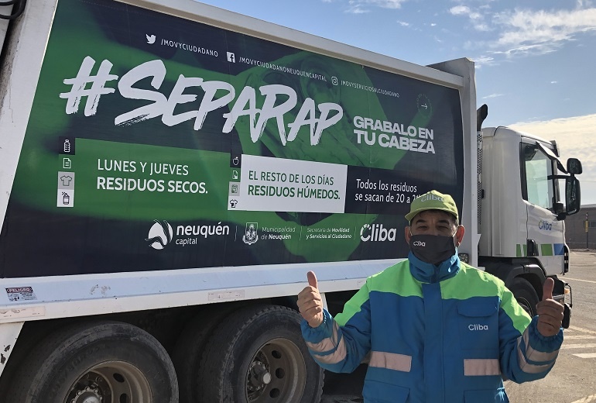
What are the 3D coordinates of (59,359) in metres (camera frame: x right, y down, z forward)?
(-1.33, 0.88, 3.29)

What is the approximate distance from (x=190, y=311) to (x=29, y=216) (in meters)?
1.42

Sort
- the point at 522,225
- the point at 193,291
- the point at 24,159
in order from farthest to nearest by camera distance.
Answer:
the point at 522,225
the point at 193,291
the point at 24,159

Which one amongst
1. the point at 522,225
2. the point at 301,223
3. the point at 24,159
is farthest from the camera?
the point at 522,225

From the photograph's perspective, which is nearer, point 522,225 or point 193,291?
point 193,291

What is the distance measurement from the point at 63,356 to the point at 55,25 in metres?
1.90

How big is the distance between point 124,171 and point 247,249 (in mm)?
1104

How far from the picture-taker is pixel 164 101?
3893 millimetres

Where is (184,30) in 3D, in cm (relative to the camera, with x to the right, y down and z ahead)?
(-78, -117, 406)

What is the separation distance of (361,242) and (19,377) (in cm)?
293

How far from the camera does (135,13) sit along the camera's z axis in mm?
3824

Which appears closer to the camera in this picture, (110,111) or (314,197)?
(110,111)

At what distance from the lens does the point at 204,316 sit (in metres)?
4.30

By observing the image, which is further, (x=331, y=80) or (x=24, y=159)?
(x=331, y=80)

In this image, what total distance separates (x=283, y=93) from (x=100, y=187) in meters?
1.66

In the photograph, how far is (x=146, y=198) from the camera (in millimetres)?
3783

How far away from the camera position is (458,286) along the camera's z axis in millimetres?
2402

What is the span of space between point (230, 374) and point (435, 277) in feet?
7.33

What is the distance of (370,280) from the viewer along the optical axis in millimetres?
2521

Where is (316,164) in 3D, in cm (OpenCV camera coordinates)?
(15, -30, 479)

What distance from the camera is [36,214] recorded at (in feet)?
10.9

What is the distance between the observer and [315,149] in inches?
188

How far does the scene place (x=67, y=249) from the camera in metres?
3.46
